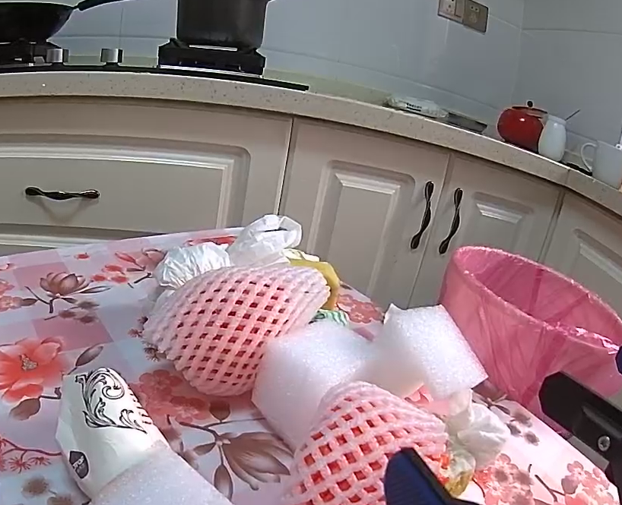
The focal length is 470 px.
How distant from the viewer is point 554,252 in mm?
920

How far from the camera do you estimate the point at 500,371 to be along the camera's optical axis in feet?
1.355

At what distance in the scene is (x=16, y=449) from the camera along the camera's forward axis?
0.700 ft

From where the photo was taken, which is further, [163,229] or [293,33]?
[293,33]

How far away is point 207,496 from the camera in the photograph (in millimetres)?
165

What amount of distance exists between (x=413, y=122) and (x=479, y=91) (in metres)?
0.804

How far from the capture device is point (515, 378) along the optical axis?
0.404m

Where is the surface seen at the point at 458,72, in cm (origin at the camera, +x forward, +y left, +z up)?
(136.1, -48.9, 56.9)

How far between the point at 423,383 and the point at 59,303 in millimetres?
312

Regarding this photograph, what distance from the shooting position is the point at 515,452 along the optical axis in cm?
32.5

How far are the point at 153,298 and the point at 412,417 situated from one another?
0.282 m

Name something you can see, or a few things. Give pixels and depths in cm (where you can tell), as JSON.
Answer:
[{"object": "printed white wrapper", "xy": [103, 424], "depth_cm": 18.8}, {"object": "pink foam net", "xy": [346, 471]}]

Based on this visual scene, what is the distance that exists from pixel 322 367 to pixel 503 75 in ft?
4.783

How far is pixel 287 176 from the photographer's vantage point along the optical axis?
78.1 centimetres

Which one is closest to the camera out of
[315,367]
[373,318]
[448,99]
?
[315,367]

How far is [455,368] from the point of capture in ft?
0.927

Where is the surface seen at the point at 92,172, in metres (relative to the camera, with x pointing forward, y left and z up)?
(0.702, 0.348, 0.142)

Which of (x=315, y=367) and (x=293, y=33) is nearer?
(x=315, y=367)
